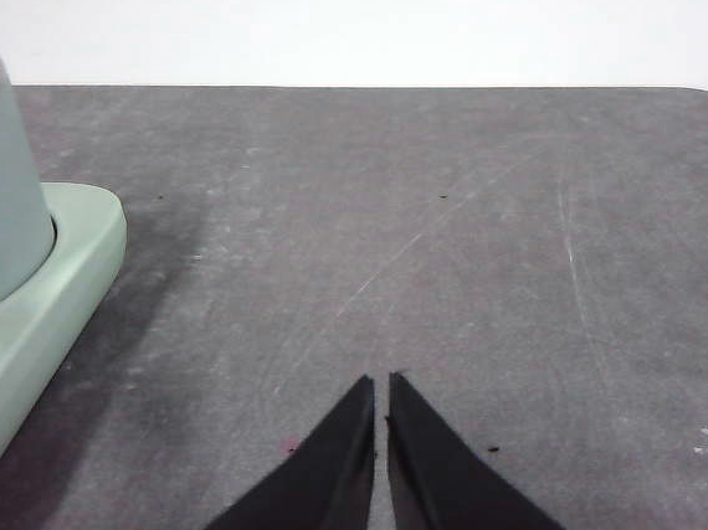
Input: How much more depth does pixel column 503, row 195 have than pixel column 652, row 346 in centimeters? Use a full sentence.
Output: How much farther pixel column 503, row 195 is than pixel column 652, row 346 from the camera: 14.7 cm.
Input: How much more depth does pixel column 701, row 34 have than pixel column 134, row 361 in centimeters? Use a full sentence.
Output: How much farther pixel column 701, row 34 is than pixel column 134, row 361 from the camera: 33.9 cm.
Input: How much more depth does pixel column 293, row 341 have than pixel column 54, row 503 in centimeters? Use a full sentence.
Output: How much farther pixel column 293, row 341 is than pixel column 54, row 503 from the camera: 7.7 cm.
Input: Report the depth value at pixel column 702, row 380. Measure in centimeters. Tell me briefly.
Output: Pixel column 702, row 380 is at a depth of 28.2 cm.
Input: Tell me how far it is between pixel column 702, row 380 and pixel column 503, row 195. Measure in centimeters. Use a full sentence.
Output: The Euclidean distance from pixel column 702, row 380 to pixel column 503, row 195 measures 21.1 cm.
Input: What is the Euclidean distance between pixel column 54, row 503 and pixel column 293, row 341 in centimeters? Use a full sentence.
Output: Pixel column 54, row 503 and pixel column 293, row 341 are 12.8 cm apart.
